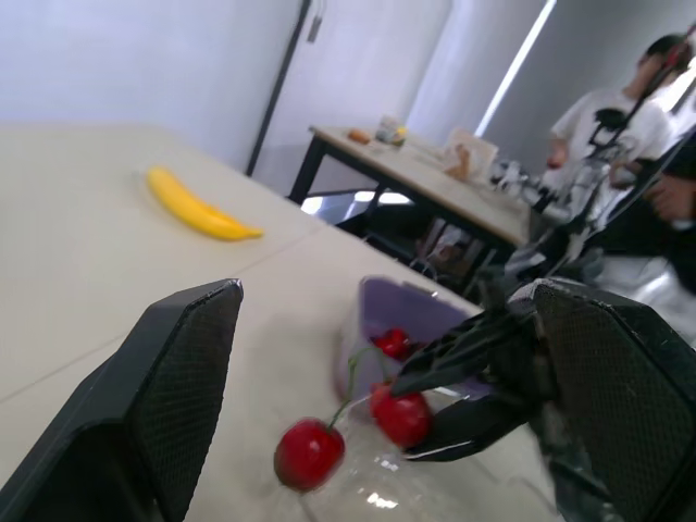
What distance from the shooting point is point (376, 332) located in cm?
48.0

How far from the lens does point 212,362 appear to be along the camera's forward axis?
80mm

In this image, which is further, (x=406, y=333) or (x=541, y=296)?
(x=406, y=333)

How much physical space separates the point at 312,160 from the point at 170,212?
89.0 centimetres

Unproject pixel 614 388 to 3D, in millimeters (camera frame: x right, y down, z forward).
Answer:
(45, 21, 71)

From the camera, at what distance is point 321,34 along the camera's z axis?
4.350ft

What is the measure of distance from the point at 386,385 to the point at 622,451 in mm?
117

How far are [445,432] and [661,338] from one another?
0.13 metres

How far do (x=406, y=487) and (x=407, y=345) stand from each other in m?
0.15

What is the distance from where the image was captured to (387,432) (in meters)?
0.18

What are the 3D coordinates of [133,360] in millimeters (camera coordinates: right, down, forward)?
(-32, 15, 63)

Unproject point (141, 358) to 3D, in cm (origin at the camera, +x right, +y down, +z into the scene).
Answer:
(-3.1, 1.4, 6.3)

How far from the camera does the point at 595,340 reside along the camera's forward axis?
0.08m

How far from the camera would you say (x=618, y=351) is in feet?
0.23

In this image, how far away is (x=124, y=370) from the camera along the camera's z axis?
6.1cm

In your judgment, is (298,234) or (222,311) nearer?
(222,311)

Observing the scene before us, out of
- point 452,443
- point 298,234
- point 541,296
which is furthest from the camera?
point 298,234

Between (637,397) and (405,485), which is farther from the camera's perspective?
(405,485)

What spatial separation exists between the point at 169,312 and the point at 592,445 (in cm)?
7.9

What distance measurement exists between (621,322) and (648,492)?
0.03 meters

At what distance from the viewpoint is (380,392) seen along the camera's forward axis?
0.588 feet

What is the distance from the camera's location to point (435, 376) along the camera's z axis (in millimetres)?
169

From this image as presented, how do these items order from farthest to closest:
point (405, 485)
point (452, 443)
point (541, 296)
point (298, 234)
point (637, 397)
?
point (298, 234), point (405, 485), point (452, 443), point (541, 296), point (637, 397)
